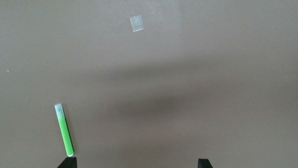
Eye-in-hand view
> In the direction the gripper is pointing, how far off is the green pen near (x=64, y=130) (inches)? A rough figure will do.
12 in
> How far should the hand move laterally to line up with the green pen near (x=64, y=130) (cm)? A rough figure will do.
left: 19 cm
